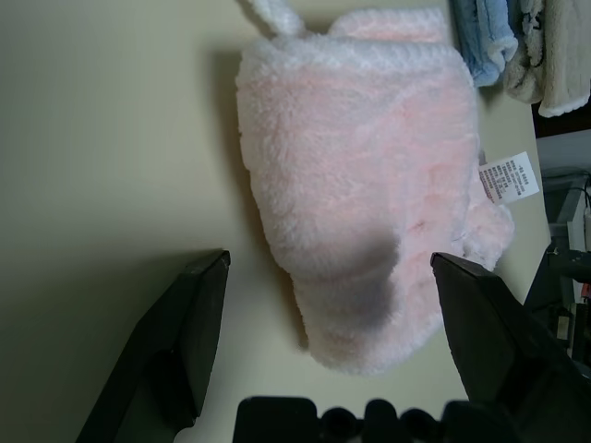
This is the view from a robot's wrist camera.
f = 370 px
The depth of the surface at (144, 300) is 11.1 centimeters.
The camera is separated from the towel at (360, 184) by 13.1 centimeters.
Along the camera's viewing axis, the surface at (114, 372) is 6.9 centimeters out.
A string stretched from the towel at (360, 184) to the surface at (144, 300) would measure 8.1 centimeters.
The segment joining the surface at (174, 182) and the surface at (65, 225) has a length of 3.4 centimeters.
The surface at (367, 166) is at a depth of 13.3 centimeters.
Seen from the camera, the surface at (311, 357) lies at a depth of 16.5 centimeters.
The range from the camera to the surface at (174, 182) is 11.7 centimeters.
